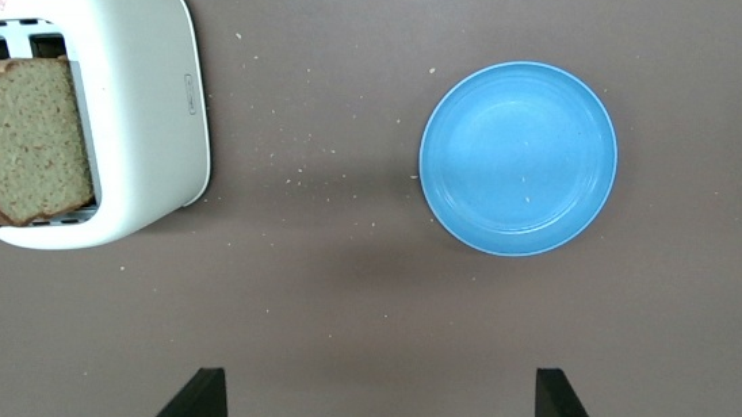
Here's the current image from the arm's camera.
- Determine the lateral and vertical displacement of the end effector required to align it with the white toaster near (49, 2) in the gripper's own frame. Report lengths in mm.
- 244 millimeters left and 168 millimeters up
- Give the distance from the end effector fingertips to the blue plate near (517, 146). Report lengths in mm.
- ~405 millimeters
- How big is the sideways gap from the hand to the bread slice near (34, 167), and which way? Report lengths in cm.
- 24.8 centimeters left
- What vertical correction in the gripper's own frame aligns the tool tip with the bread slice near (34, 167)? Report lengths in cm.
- 5.5 centimeters up
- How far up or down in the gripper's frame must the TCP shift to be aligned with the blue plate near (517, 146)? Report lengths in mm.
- 64 millimeters up
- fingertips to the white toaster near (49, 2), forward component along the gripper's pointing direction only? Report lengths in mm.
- ~211 millimeters
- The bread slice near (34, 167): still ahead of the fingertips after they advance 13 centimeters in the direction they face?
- Yep
